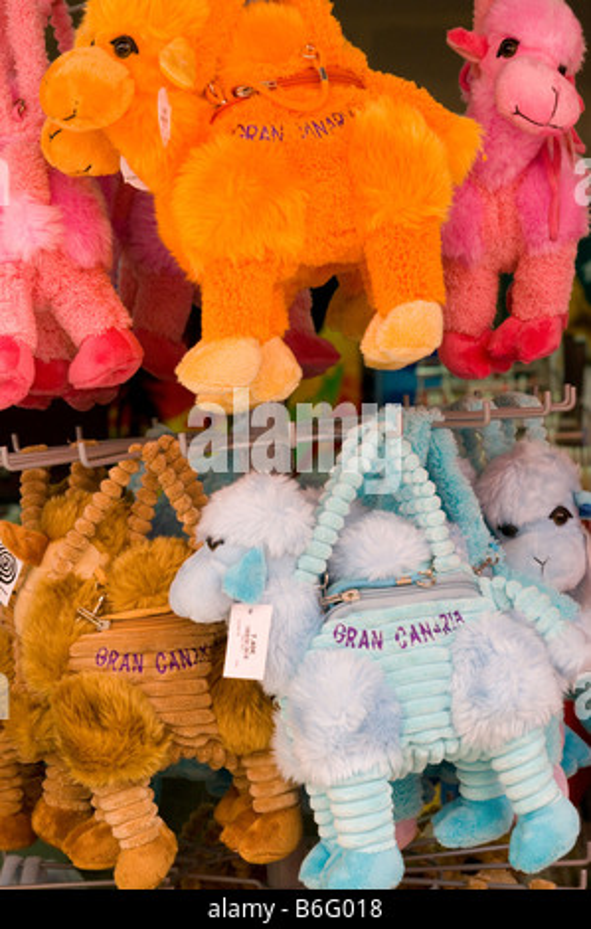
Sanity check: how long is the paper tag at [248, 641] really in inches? 1.8
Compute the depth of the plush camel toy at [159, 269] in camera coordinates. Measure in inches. 42.6
